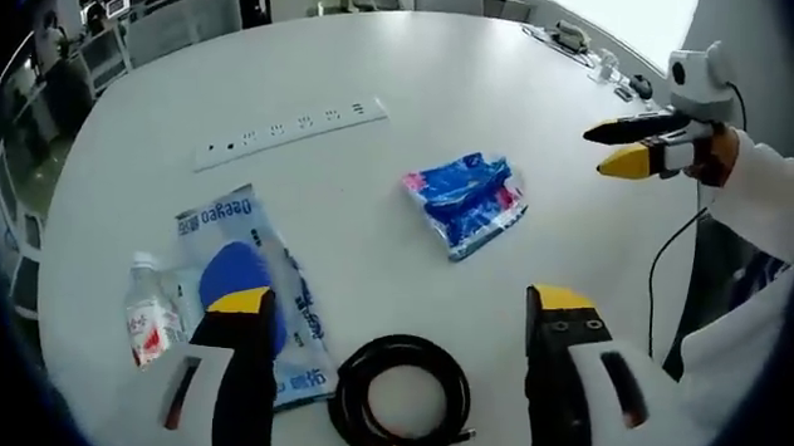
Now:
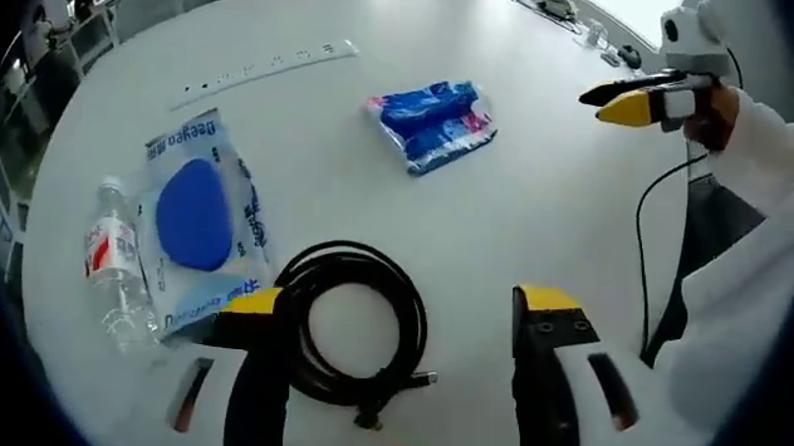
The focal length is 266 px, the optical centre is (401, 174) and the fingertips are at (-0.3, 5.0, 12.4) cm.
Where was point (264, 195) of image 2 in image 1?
[316, 289]
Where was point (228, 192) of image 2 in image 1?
[274, 279]
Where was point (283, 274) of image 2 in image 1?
[344, 364]
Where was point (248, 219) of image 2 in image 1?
[301, 311]
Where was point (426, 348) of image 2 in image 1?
[469, 415]
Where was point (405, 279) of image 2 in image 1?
[452, 362]
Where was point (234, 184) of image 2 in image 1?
[280, 271]
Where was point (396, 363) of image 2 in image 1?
[443, 427]
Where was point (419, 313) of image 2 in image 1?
[463, 387]
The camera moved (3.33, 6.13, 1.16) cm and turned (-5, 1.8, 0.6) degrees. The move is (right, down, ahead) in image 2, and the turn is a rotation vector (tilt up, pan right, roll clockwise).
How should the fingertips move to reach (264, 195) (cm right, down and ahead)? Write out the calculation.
Match in image 1: (316, 289)
Lens distortion: too large to triangulate
Estimated depth ≈ 20.6 cm
Right of the camera ≈ -11.7 cm
Down from the camera ≈ 1.8 cm
From the fingertips = (right, down, depth) − fingertips = (-11.7, 1.8, 20.6) − (-0.3, 5.0, 12.4) = (-11.4, -3.2, 8.2) cm
Would the fingertips close on that exact spot? no
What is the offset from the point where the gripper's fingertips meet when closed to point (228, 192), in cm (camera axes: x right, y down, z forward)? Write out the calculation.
Match in image 1: (274, 279)
Lens distortion: too large to triangulate
Estimated depth ≈ 19.2 cm
Right of the camera ≈ -14.8 cm
Down from the camera ≈ 1.6 cm
From the fingertips = (right, down, depth) − fingertips = (-14.8, 1.6, 19.2) − (-0.3, 5.0, 12.4) = (-14.5, -3.4, 6.8) cm
Would the fingertips close on that exact spot? no
